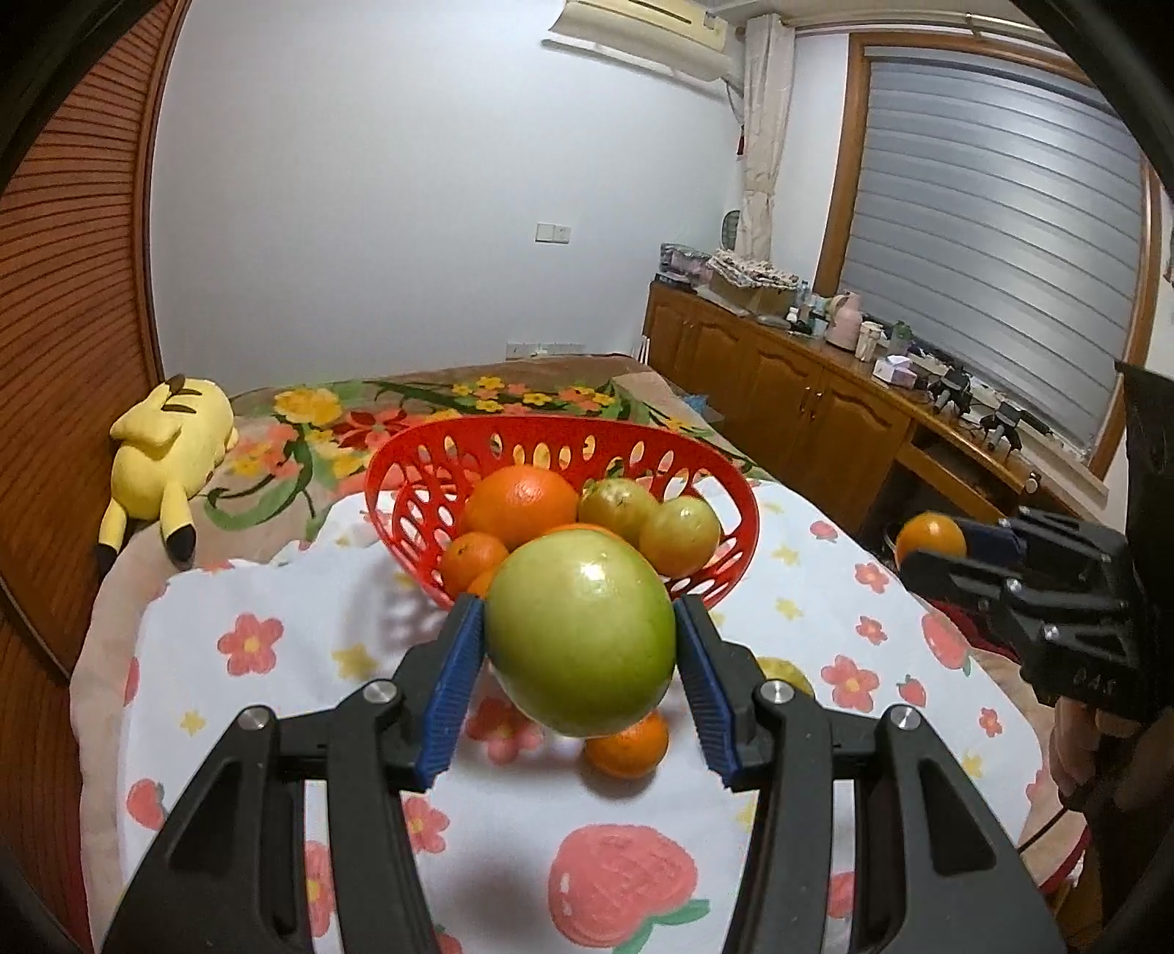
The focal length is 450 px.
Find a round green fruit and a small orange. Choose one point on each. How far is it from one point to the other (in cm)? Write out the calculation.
Round green fruit: at (580, 627), depth ≈ 9.5 cm
Small orange: at (629, 753), depth ≈ 19.8 cm
Gap across the image ≈ 10.6 cm
Depth gap = 19.8 - 9.5 = 10.3 cm
Total distance = sqrt(gap across the image^2 + depth gap^2) = sqrt(10.6^2 + 10.3^2) = 14.8 cm
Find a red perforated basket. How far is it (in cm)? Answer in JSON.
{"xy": [434, 461], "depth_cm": 32.2}
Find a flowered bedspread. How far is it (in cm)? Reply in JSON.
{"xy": [536, 856], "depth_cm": 16.9}
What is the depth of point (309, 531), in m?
0.702
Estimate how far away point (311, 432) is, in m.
0.959
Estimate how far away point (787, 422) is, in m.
1.580
